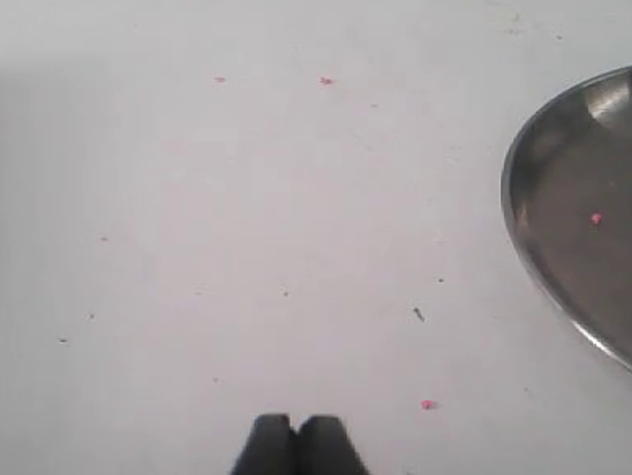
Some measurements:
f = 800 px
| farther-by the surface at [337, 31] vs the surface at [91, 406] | 225 mm |
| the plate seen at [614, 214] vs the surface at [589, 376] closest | the surface at [589, 376] |
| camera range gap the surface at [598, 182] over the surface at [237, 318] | 63 mm |
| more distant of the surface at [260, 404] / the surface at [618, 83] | the surface at [618, 83] |
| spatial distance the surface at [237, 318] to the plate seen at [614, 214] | 172 mm |
